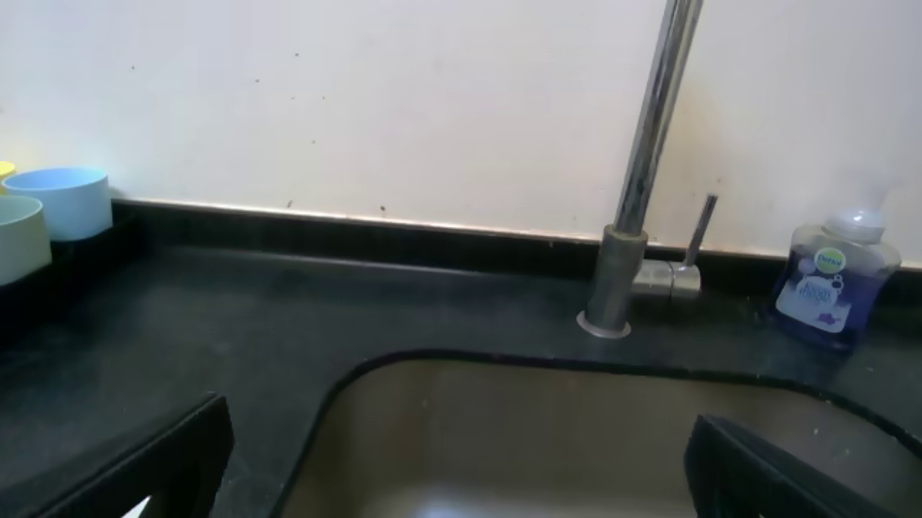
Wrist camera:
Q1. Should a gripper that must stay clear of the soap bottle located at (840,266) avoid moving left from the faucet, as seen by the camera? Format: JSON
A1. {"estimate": "no"}

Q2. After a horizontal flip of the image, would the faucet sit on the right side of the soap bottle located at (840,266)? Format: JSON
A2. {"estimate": "yes"}

